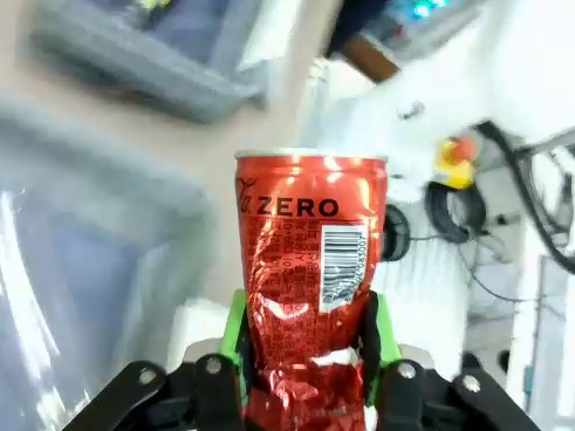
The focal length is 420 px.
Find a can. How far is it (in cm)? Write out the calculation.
Pixel: (312, 204)
Edge pixels: (242, 258), (378, 258)
Size in the image = 378 − 242 = 136 px
Real size ≈ 4.2 cm
Depth = focal length × real size / size in the image = 420 × 4.2 / 136 = 13.0 cm
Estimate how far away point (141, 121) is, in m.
0.38
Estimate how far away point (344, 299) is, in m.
0.13
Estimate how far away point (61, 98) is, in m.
0.34
